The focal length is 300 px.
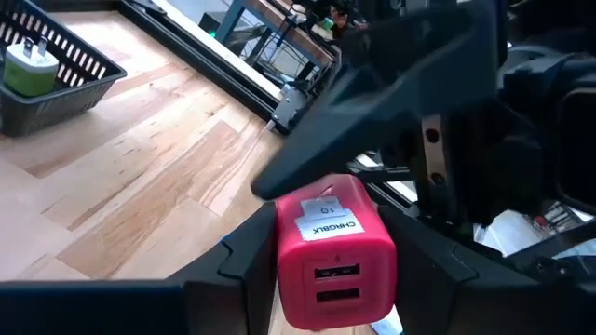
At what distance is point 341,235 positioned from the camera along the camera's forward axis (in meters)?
0.079

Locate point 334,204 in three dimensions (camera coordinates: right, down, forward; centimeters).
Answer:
(1.1, 1.1, 9.4)

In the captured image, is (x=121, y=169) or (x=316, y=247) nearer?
(x=316, y=247)

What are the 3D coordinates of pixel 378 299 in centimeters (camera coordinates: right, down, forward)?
(2.2, 3.6, 8.3)

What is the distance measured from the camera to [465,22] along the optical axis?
85 mm

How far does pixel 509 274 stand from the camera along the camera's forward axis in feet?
0.197

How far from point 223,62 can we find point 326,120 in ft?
1.671

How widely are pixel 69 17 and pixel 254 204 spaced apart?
34.4cm

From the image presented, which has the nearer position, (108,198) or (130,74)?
(108,198)

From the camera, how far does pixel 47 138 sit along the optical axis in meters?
0.255

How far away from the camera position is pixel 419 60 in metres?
0.099

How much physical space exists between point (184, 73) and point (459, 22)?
1.526ft

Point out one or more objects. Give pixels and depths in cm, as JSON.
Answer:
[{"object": "red charger block", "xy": [334, 251], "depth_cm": 7.7}]

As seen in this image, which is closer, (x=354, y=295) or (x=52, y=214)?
(x=354, y=295)

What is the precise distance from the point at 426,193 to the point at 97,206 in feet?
0.806

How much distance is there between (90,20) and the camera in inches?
16.31

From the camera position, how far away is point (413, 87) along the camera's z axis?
3.59 inches

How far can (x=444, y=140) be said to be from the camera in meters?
0.125
